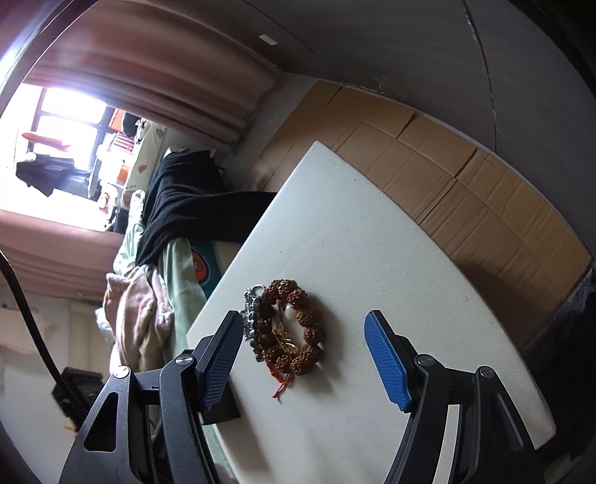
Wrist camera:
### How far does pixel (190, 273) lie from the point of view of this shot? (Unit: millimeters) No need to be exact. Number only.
592

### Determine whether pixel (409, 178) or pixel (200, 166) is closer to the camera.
pixel (409, 178)

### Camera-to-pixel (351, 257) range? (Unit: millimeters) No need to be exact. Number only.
190

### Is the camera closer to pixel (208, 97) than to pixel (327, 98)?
no

